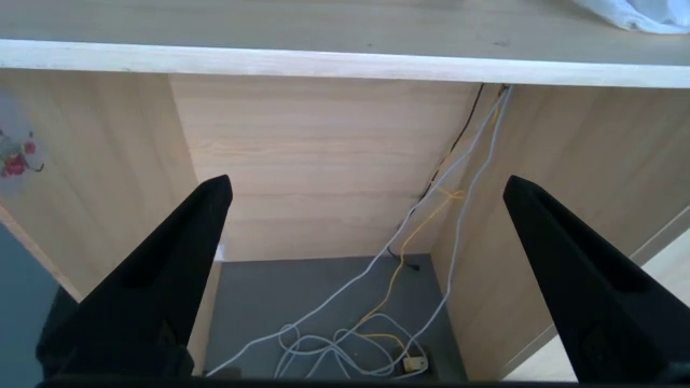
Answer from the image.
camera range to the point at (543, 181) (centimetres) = 70
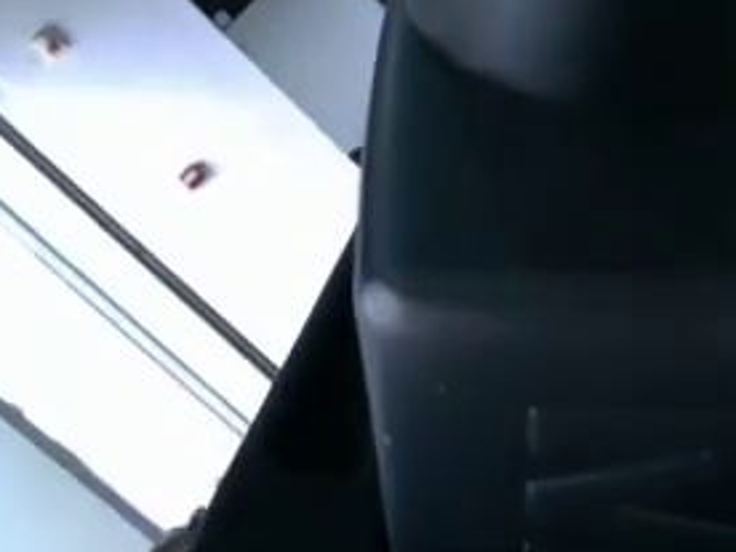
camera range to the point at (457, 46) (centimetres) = 6
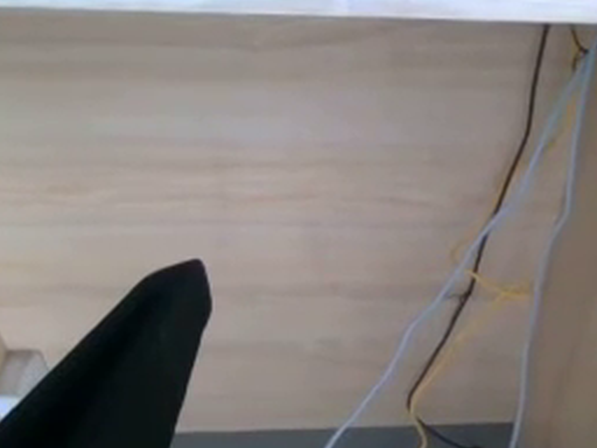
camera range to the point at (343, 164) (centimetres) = 89
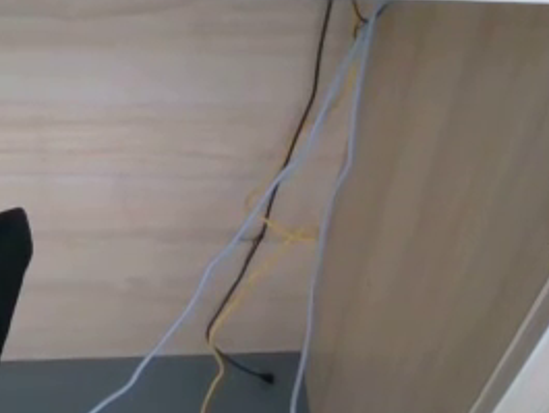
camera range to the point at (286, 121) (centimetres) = 89
